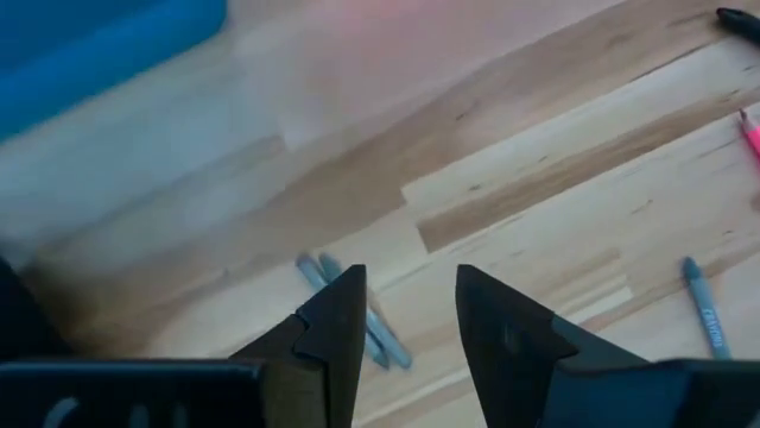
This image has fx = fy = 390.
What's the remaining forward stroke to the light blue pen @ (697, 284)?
12.5 centimeters
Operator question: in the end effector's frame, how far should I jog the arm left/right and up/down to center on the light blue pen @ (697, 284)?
right 19.7 centimeters, down 7.2 centimeters
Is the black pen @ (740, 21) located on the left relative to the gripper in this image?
no
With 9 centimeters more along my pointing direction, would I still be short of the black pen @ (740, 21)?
yes
